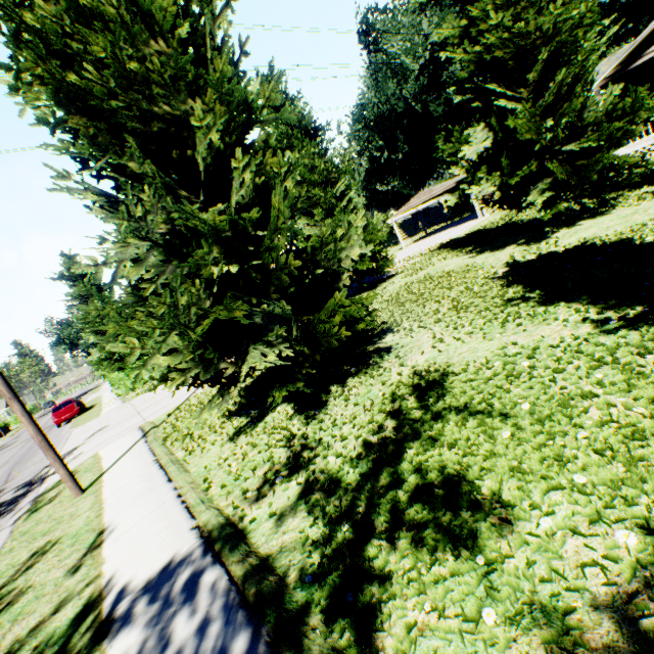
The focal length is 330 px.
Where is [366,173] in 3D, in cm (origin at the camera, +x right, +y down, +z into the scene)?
(565, -2208, 4694)

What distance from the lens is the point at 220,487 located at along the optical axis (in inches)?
205

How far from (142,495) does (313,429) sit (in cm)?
353

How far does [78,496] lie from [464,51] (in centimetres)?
1654

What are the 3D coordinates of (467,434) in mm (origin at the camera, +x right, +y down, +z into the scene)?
(1565, 1201, 3643)

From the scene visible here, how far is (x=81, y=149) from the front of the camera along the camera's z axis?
5109 millimetres

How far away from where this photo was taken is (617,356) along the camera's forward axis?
12.7ft

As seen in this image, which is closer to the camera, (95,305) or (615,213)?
(95,305)

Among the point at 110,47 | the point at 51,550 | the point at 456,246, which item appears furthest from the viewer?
the point at 456,246

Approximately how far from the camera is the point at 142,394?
20.8 metres

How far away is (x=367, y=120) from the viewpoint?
48219mm

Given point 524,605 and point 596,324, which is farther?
point 596,324

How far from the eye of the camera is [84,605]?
3.85 meters

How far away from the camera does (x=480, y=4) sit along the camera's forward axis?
9.30m

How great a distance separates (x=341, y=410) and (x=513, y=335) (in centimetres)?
321

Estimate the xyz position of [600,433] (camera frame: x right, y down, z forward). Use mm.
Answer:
(2436, 952, 2914)

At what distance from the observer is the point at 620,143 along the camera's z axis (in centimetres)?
961

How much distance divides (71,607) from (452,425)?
200 inches

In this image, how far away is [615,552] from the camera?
212cm

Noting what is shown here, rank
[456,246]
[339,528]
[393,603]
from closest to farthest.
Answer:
[393,603], [339,528], [456,246]

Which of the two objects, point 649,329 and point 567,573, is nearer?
point 567,573

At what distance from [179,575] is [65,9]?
7089 millimetres

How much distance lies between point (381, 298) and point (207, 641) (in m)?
12.5
